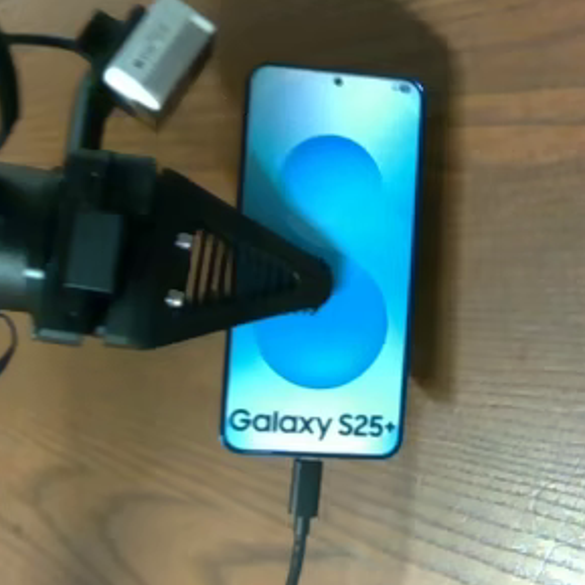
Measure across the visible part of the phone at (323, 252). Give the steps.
Real size: about 15.4 cm
Edge pixels: (310, 455), (336, 71)
Size in pixels = sqrt((336 - 310)^2 + (455 - 71)^2) = 385 px
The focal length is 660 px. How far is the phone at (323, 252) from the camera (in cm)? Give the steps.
Distance from the camera = focal length * real size / size in pixels = 660 * 15.4 / 385 = 26.4 cm
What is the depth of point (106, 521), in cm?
45.3
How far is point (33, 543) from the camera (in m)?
0.52
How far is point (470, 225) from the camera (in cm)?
28.3
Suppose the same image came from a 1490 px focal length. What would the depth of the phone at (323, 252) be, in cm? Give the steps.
Distance from the camera = focal length * real size / size in pixels = 1490 * 15.4 / 385 = 59.6 cm
